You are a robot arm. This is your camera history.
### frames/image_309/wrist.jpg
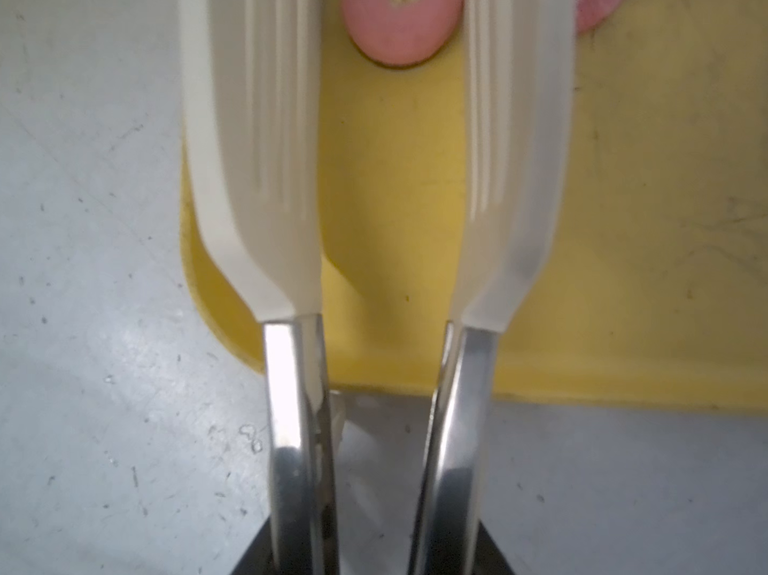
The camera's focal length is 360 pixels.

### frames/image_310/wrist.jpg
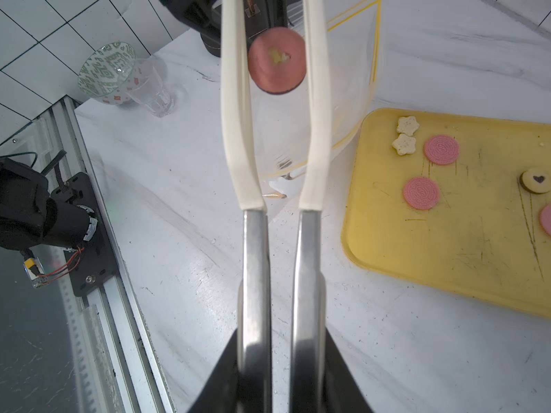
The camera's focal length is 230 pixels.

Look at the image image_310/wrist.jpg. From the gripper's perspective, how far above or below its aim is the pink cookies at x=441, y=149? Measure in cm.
1.2 centimetres up
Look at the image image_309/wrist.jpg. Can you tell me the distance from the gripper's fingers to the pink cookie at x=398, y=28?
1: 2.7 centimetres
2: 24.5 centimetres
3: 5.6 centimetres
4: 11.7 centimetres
4
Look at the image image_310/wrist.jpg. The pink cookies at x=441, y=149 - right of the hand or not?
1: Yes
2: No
1
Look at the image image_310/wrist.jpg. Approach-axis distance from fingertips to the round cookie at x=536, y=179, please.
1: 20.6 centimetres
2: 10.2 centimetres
1
